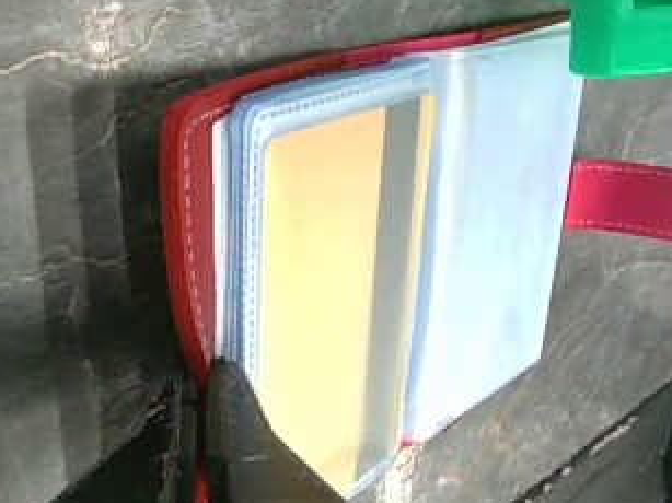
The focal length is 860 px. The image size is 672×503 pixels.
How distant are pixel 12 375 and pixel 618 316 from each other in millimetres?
257

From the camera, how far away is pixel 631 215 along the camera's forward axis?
0.812ft

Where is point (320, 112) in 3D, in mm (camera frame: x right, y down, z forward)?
(-3, -24, 149)

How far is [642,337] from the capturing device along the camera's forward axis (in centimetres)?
36.6

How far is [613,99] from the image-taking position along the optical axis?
27.8cm

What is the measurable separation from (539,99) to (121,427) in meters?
0.130

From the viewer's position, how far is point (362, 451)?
0.193 metres

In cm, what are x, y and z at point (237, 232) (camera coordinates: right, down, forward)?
(-1.6, -0.3, 13.9)

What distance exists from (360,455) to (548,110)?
98 mm

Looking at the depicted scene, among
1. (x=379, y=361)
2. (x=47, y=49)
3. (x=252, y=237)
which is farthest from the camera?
(x=379, y=361)

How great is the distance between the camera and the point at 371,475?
0.654 feet

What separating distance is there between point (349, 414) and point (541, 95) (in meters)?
0.093

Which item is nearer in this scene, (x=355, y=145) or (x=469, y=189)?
(x=355, y=145)

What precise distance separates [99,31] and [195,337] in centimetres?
5.1

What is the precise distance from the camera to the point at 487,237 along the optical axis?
21.1 centimetres

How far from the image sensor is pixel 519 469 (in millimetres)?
303

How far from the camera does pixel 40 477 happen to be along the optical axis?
13.9cm

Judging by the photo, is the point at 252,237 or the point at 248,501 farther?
the point at 252,237

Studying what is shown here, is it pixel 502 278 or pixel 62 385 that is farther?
pixel 502 278

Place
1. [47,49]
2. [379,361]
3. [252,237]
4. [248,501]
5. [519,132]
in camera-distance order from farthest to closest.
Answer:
[519,132], [379,361], [252,237], [47,49], [248,501]

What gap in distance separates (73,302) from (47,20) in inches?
1.76

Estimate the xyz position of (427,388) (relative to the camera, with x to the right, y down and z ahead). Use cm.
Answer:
(2.1, 3.3, 20.8)

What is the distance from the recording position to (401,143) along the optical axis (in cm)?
17.2
